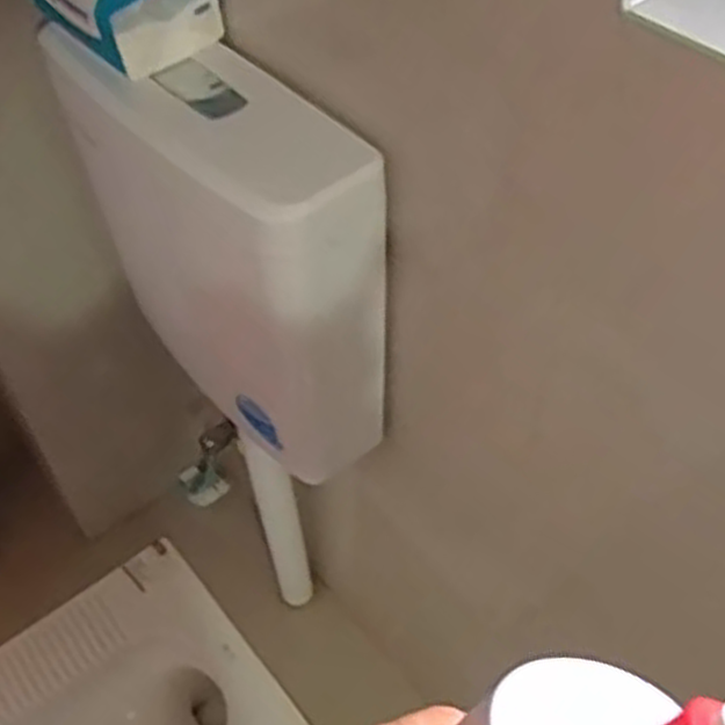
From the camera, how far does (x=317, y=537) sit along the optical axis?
52.21 inches

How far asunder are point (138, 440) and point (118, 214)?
0.54m

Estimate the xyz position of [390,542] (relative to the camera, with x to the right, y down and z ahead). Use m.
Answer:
(0.039, 0.262, 1.312)

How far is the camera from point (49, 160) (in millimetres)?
1007

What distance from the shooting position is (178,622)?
52.71 inches

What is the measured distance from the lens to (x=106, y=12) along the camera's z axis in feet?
2.15

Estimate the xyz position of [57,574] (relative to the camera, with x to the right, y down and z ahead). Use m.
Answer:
(-0.468, 0.325, 1.340)

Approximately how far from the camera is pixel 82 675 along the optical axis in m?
1.30

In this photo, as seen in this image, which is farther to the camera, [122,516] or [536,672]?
[122,516]

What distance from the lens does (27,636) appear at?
1306 millimetres

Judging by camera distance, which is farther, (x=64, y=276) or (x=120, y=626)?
(x=120, y=626)

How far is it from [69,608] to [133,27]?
95.1 cm

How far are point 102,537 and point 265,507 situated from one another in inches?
13.47

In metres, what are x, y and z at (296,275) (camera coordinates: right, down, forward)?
(-0.047, -0.061, 0.630)

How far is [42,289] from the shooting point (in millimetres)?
1102

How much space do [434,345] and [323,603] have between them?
41.9 cm

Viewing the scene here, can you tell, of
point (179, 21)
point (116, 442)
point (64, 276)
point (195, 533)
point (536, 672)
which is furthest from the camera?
point (195, 533)

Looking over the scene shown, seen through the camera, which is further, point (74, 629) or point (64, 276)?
point (74, 629)

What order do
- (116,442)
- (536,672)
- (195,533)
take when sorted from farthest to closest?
1. (195,533)
2. (116,442)
3. (536,672)

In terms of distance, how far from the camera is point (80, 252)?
3.595 ft

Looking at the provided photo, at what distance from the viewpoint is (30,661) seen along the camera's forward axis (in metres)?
1.30

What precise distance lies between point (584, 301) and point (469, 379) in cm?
18.7

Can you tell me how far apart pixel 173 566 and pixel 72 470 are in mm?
237
